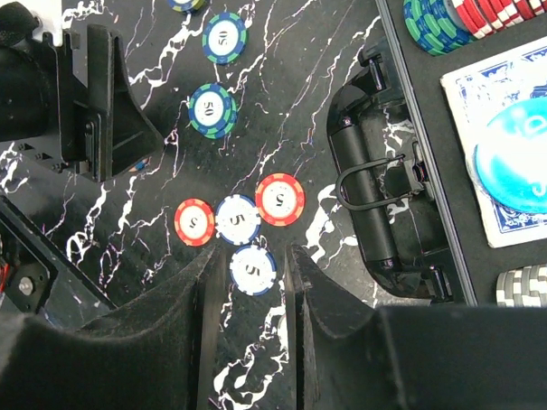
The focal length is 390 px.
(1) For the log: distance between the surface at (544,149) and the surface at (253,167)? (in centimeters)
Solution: 19.3 cm.
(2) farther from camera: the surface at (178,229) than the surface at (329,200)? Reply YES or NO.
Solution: YES.
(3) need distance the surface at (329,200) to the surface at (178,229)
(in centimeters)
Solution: 13.6 cm.
